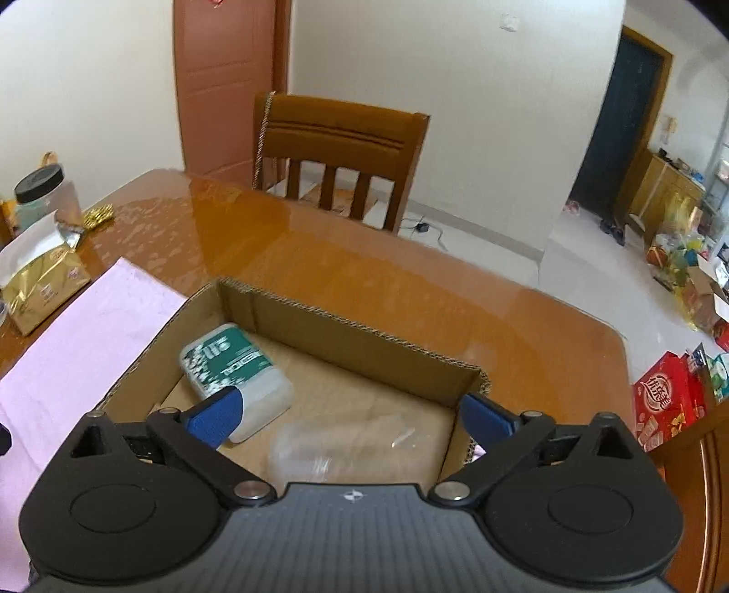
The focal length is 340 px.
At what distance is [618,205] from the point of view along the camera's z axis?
257.9 cm

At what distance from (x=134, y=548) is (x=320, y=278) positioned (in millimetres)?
381

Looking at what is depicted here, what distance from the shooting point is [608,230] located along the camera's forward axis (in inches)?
93.40

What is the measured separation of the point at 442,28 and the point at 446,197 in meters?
1.019

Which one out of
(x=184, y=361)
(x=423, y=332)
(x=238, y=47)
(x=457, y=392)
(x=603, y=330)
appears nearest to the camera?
(x=184, y=361)

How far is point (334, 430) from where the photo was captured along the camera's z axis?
0.873 ft

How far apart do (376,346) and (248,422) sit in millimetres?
116

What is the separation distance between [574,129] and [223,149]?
74.44 inches

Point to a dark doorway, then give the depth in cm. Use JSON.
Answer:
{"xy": [614, 122], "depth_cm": 221.3}

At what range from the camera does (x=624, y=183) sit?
2458mm

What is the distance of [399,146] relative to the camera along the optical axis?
24.29 inches

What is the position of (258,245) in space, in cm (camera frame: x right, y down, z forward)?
(-12.7, -9.1, 44.2)

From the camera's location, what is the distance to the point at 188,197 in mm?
524

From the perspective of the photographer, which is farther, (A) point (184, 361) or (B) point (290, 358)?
(B) point (290, 358)

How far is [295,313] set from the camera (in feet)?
0.926

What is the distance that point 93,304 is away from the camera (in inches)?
13.47

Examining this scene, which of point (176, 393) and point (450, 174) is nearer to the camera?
point (176, 393)

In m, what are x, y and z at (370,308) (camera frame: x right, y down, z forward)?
(0.021, -0.005, 0.383)
